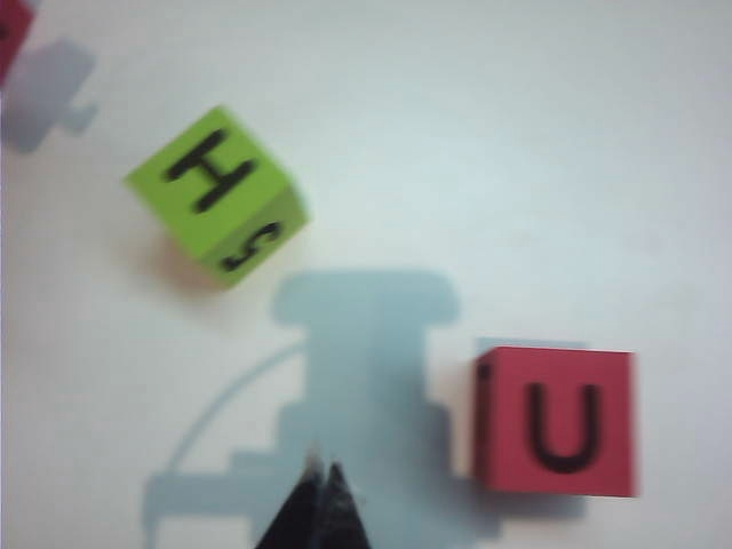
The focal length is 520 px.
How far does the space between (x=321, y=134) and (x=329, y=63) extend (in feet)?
0.143

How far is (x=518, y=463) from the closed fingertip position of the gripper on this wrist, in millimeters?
112

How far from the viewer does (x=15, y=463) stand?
0.237 metres

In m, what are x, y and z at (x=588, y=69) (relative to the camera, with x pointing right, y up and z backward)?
(0.117, 0.110, -0.283)

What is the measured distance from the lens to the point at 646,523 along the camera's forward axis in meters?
0.224

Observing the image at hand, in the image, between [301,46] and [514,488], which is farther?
[301,46]

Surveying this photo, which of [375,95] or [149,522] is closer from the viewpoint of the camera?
[149,522]

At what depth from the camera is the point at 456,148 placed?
273 mm

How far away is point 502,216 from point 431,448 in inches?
4.64

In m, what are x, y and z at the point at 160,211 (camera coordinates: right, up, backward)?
(-0.087, 0.025, -0.214)

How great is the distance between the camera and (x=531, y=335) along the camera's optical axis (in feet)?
0.809

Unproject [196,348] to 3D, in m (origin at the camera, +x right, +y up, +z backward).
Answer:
(-0.084, -0.036, -0.249)

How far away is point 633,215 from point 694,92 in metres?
0.081

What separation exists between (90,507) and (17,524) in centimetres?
3.4

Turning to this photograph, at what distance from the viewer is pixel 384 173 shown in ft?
0.887

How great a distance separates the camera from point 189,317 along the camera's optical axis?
0.253m

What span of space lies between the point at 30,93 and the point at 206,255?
0.172 meters

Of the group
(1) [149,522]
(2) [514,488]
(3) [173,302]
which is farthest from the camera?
(3) [173,302]

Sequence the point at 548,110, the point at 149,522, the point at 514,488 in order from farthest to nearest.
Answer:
1. the point at 548,110
2. the point at 149,522
3. the point at 514,488

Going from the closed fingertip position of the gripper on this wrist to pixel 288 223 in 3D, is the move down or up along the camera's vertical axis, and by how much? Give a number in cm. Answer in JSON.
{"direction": "up", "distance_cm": 6.1}

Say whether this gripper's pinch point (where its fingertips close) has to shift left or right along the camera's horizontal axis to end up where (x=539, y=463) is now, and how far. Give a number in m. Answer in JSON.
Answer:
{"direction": "right", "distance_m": 0.068}

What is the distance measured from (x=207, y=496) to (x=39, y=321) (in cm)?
11.9

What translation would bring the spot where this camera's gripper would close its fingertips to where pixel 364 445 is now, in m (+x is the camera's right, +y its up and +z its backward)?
(0.005, -0.041, -0.140)

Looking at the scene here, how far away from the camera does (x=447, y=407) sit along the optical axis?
23.9 centimetres

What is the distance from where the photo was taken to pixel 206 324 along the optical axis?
0.252 metres

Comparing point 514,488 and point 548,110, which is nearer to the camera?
point 514,488

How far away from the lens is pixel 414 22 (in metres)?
0.294
